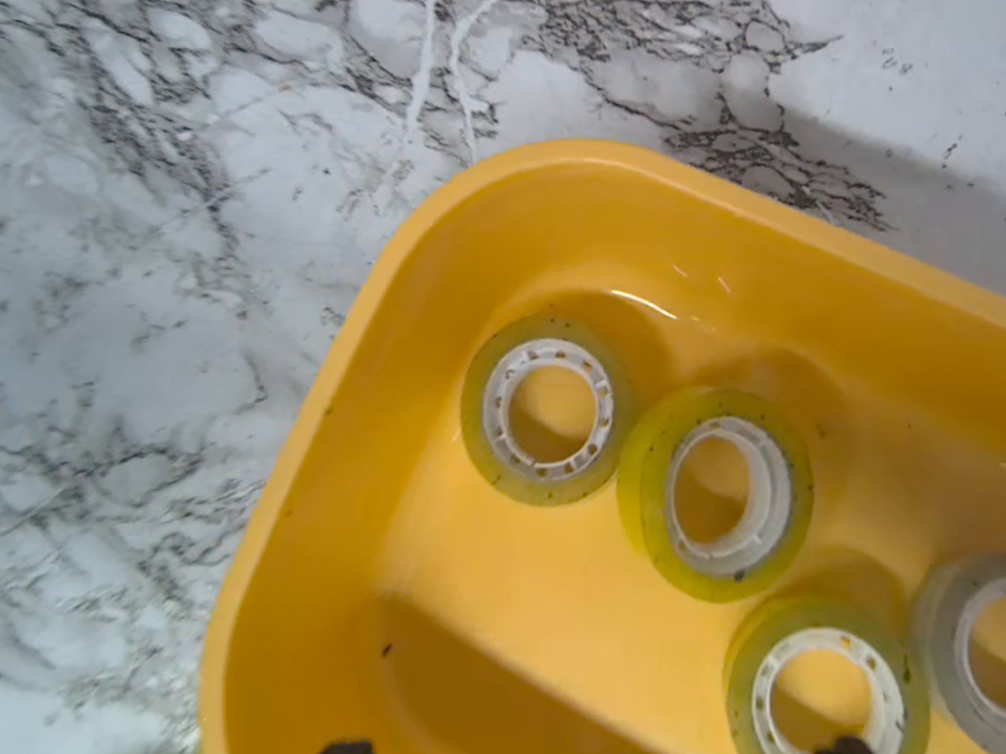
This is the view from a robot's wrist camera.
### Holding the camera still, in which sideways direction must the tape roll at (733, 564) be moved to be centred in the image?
left

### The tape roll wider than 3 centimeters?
yes

